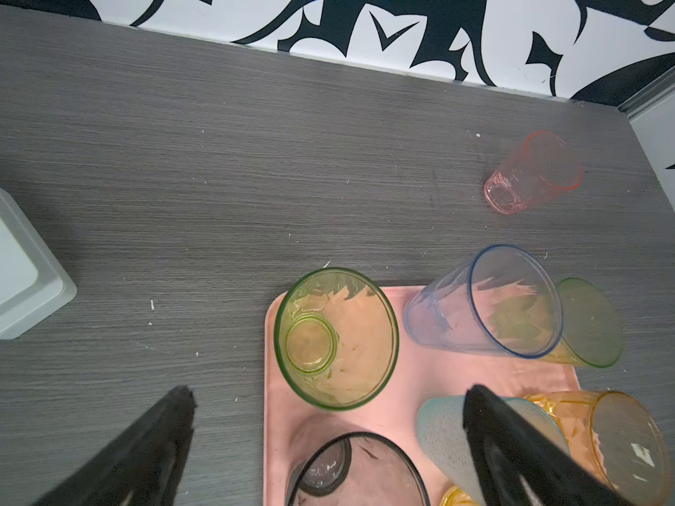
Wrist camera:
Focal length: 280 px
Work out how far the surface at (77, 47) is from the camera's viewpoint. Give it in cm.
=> Looks like 35.5 cm.
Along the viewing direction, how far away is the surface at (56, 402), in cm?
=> Close to 24.8 cm.
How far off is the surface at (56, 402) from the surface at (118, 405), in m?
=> I'd say 0.050 m.
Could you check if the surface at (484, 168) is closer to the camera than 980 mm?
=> yes
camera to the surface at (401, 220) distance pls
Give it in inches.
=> The camera is 15.6 in from the surface at (401, 220).
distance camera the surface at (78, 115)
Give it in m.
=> It's roughly 0.328 m from the lens.
